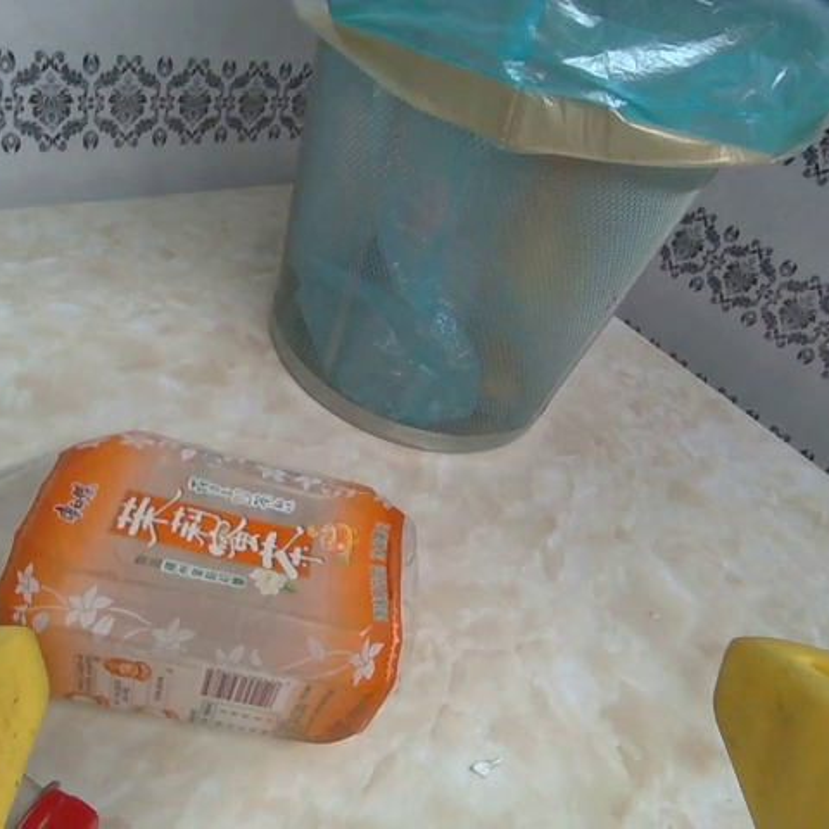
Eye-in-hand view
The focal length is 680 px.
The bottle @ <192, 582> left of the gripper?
yes
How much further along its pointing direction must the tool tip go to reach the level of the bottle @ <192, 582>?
about 116 mm
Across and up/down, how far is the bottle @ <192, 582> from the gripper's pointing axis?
65 mm to the left / 81 mm down
